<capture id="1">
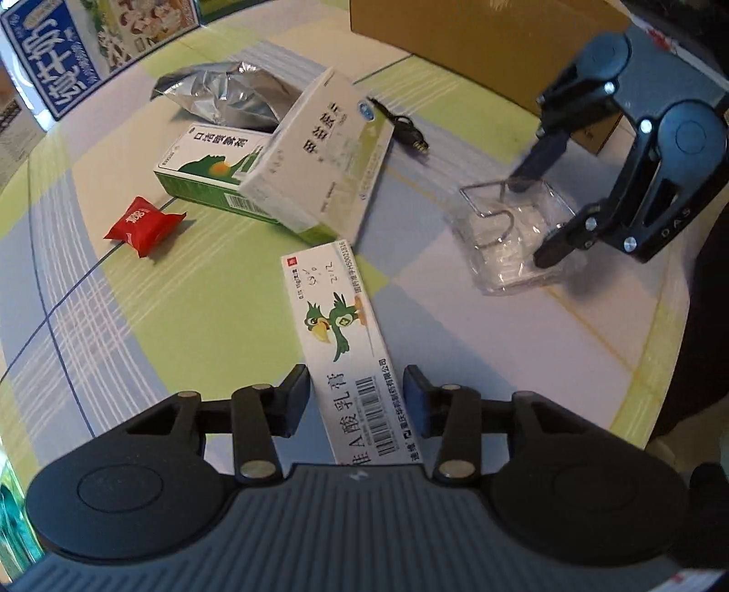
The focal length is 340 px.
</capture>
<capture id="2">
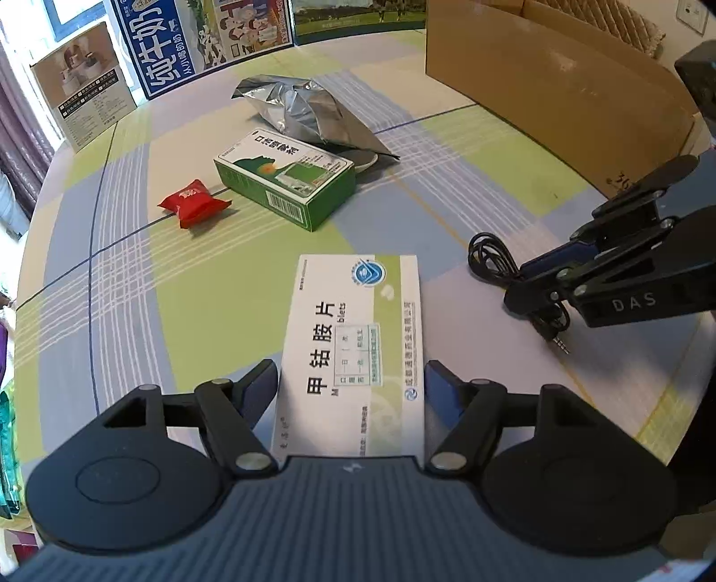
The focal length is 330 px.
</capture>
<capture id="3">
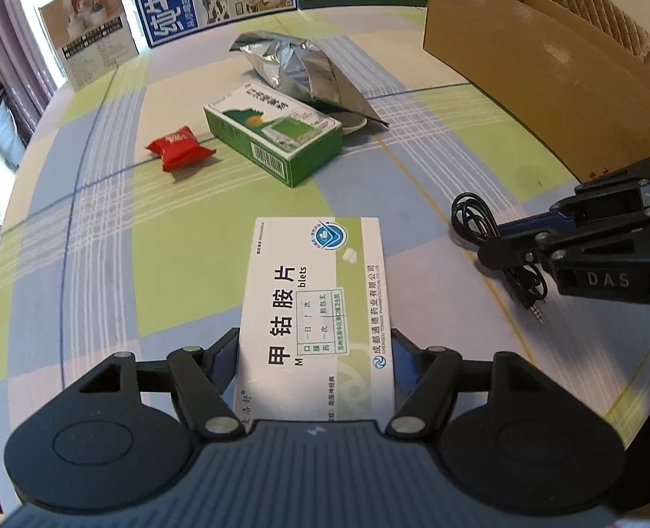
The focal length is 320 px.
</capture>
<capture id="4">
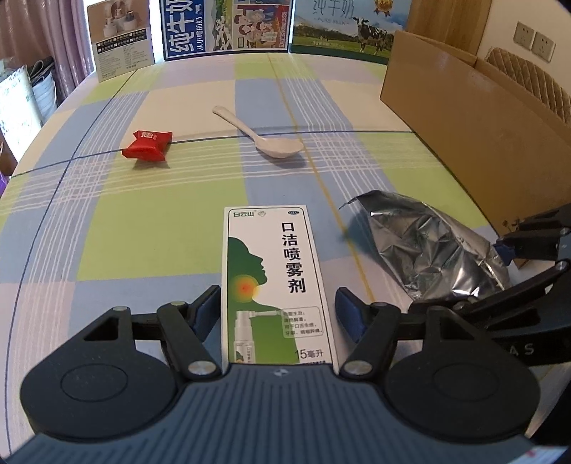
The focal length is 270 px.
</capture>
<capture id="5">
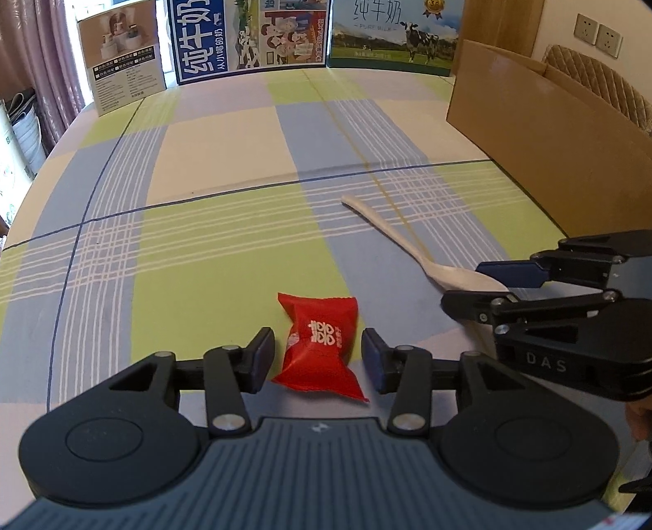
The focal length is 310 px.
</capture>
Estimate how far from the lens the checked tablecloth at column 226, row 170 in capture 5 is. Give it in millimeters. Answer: 278
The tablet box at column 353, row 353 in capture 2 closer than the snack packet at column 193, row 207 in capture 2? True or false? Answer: true
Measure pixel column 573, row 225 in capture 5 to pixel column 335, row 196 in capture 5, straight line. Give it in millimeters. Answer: 250
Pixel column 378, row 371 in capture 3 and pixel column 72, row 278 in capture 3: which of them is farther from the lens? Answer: pixel column 72, row 278 in capture 3
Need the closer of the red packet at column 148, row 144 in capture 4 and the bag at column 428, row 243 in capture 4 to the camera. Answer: bag
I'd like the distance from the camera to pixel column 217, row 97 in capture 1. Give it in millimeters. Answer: 230
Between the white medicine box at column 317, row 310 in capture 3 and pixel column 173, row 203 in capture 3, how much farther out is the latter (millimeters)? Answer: 80
